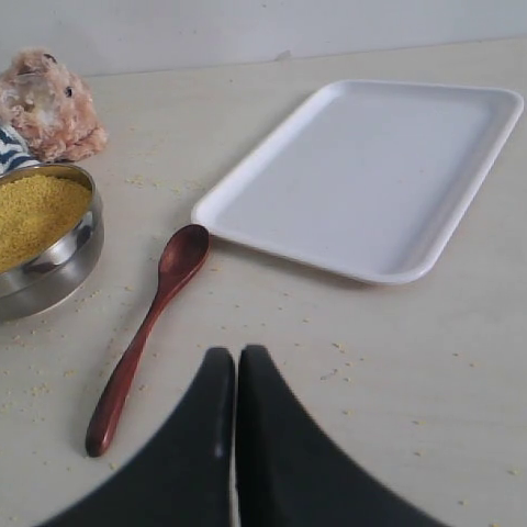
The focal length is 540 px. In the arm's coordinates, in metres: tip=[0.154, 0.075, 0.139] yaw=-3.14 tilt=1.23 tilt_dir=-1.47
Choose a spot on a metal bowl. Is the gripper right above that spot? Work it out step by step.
Metal bowl: pixel (56, 265)
Where the gripper would land: below the image
Error right in the image ≈ -0.150 m
Error up in the image ≈ 0.191 m
Image right, in the arm's axes = (cos(yaw), sin(yaw)) = (cos(-3.14), sin(-3.14)) = (-1.000, -0.002)
Image up, in the arm's axes = (-sin(yaw), cos(yaw)) = (0.002, -1.000)
Move = error right · image right + error up · image up = -0.150 · (-1.000, -0.002) + 0.191 · (0.002, -1.000) = (0.150, -0.191) m
New position = tip + move = (0.154, 0.075) + (0.150, -0.191) = (0.304, -0.116) m
Length of the move = √(0.150² + (-0.191)²) = 0.243 m
Lined up (within 0.02 m)? 0.243 ≥ 0.02, so no
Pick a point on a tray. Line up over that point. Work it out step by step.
Tray: pixel (373, 165)
Where the gripper would land: below the image
Error right in the image ≈ 0.078 m
Error up in the image ≈ 0.315 m
Image right, in the arm's axes = (cos(yaw), sin(yaw)) = (cos(-3.14), sin(-3.14)) = (-1.000, -0.002)
Image up, in the arm's axes = (-sin(yaw), cos(yaw)) = (0.002, -1.000)
Move = error right · image right + error up · image up = 0.078 · (-1.000, -0.002) + 0.315 · (0.002, -1.000) = (-0.077, -0.315) m
New position = tip + move = (0.154, 0.075) + (-0.077, -0.315) = (0.077, -0.240) m
Length of the move = √((-0.077)² + (-0.315)²) = 0.324 m
Lined up already (within 0.02 m)? 0.324 ≥ 0.02, so no
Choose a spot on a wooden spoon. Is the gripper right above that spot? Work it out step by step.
Wooden spoon: pixel (145, 329)
Where the gripper would land: below the image
Error right in the image ≈ -0.098 m
Error up in the image ≈ 0.158 m
Image right, in the arm's axes = (cos(yaw), sin(yaw)) = (cos(-3.14), sin(-3.14)) = (-1.000, -0.002)
Image up, in the arm's axes = (-sin(yaw), cos(yaw)) = (0.002, -1.000)
Move = error right · image right + error up · image up = -0.098 · (-1.000, -0.002) + 0.158 · (0.002, -1.000) = (0.098, -0.158) m
New position = tip + move = (0.154, 0.075) + (0.098, -0.158) = (0.252, -0.083) m
Length of the move = √(0.098² + (-0.158)²) = 0.186 m
Lined up (within 0.02 m)? 0.186 ≥ 0.02, so no
